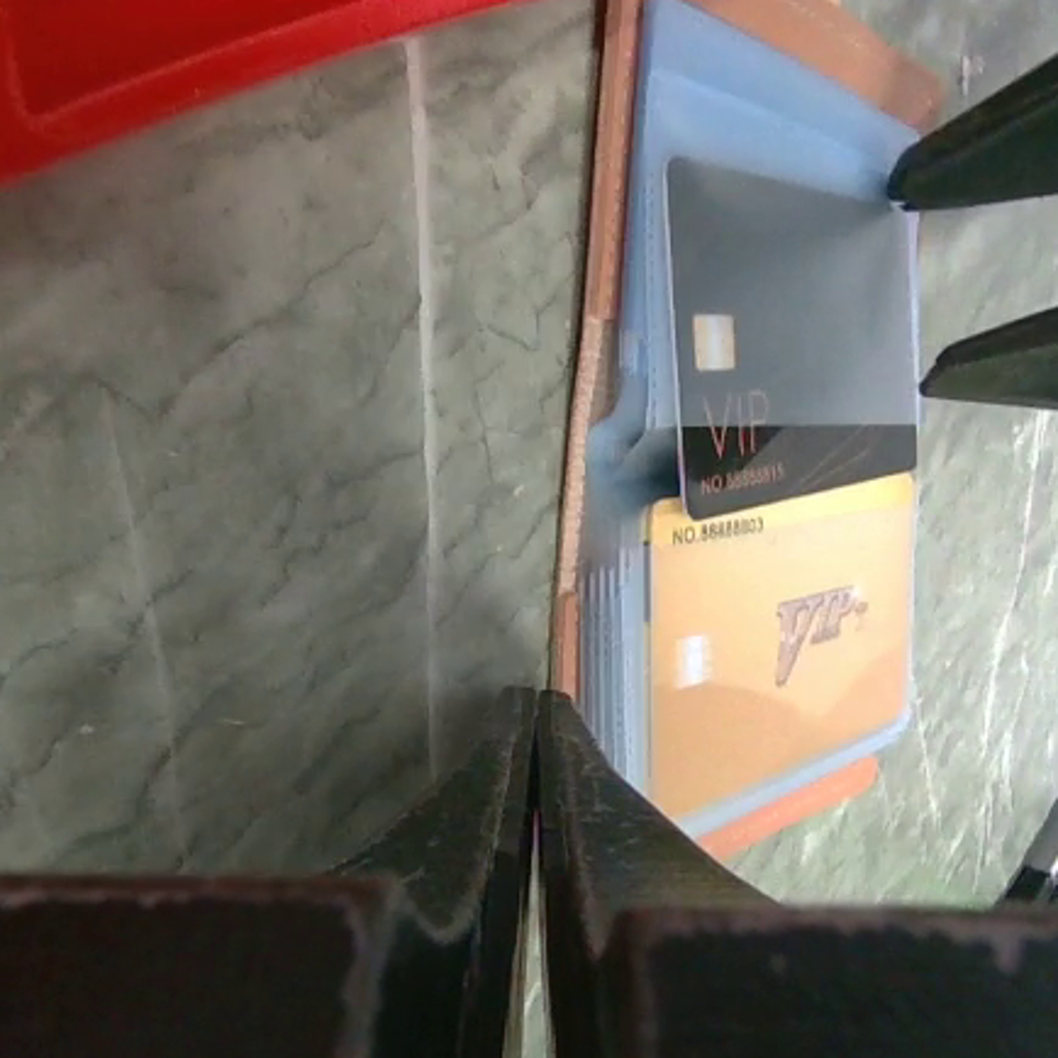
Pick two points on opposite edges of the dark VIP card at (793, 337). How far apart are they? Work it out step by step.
Real span ≈ 5.4 cm
Edges: (787, 184), (800, 493)
Span in pixels = √((800 − 787)² + (493 − 184)²) = 309 px
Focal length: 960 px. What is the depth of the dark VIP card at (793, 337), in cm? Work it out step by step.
Distance = focal length × real span / span in pixels = 960 × 5.4 / 309 = 16.8 cm
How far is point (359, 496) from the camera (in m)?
0.125
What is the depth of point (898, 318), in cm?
19.4
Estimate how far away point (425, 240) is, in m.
0.125
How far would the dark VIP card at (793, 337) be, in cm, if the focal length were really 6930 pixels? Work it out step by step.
Distance = focal length × real span / span in pixels = 6930 × 5.4 / 309 = 121.1 cm
